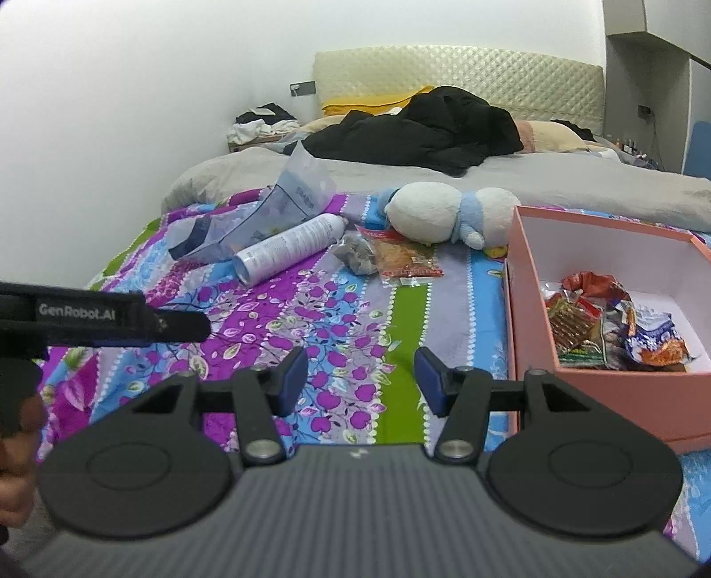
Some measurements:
How far does the camera sit from the surface at (x=507, y=205)? Answer in a sentence. Answer: I'd say 19.0 inches.
Which is nearer in depth, the surface at (x=310, y=507) or the surface at (x=281, y=30)? Tell me briefly. Answer: The surface at (x=310, y=507), it seems.
distance from camera to the surface at (x=123, y=191)? Answer in a sentence. Answer: It's 42.4 inches away.
At what distance from the camera does the surface at (x=614, y=245) appear? Tell me briefly. Answer: 15.1 inches from the camera.
